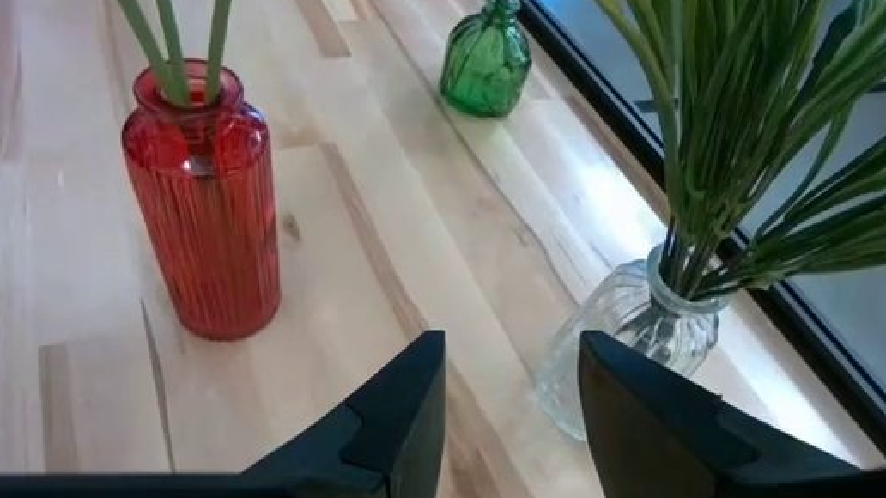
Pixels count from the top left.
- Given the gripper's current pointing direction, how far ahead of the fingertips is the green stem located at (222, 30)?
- 9.4 centimetres.
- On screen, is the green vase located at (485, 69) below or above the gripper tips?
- Above.
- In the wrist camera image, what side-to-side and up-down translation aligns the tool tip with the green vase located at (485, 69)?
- Left by 0.2 centimetres and up by 4.6 centimetres.
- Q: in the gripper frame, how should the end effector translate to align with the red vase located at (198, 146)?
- Left by 11.0 centimetres and up by 2.5 centimetres.
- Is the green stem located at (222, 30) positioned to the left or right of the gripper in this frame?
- Left.
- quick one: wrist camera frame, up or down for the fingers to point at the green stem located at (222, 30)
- Up.
